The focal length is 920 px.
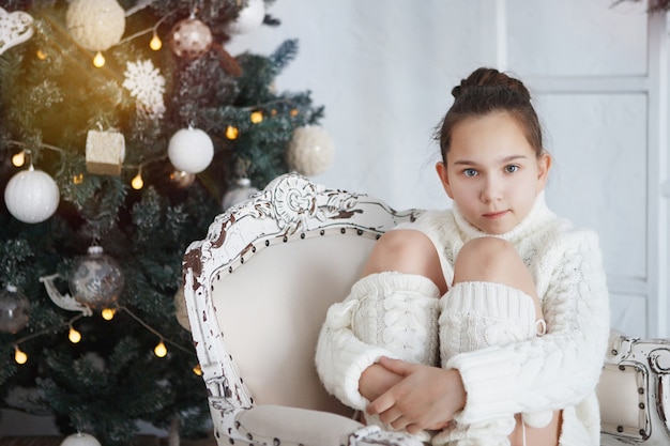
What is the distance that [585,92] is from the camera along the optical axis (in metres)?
2.93

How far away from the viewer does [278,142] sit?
2.44 meters

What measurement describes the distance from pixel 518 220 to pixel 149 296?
3.57ft

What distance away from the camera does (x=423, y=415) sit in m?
1.37

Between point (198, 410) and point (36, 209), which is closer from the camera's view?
point (36, 209)

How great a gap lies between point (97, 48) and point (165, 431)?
139 cm

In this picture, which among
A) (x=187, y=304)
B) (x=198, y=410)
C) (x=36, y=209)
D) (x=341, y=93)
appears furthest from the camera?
(x=341, y=93)

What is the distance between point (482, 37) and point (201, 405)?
61.2 inches

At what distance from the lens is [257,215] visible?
172 centimetres

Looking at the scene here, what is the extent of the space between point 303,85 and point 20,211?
1307 mm

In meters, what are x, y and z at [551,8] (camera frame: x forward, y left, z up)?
(2.99, -0.71, 0.70)

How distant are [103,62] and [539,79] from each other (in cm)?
146

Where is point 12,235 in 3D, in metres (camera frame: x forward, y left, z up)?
(2.43, 0.86, -0.03)

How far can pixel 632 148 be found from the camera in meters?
2.86

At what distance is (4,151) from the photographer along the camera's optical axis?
2303 mm

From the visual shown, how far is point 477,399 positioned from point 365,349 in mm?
208

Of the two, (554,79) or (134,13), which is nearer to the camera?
(134,13)

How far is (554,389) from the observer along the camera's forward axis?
4.63 ft

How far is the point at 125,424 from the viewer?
248 centimetres

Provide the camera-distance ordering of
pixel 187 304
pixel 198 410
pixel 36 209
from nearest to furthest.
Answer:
pixel 187 304 < pixel 36 209 < pixel 198 410

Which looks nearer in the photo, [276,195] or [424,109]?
[276,195]

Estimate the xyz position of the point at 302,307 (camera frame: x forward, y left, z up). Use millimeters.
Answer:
(1714, 61, -158)

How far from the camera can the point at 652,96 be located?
2.79 meters
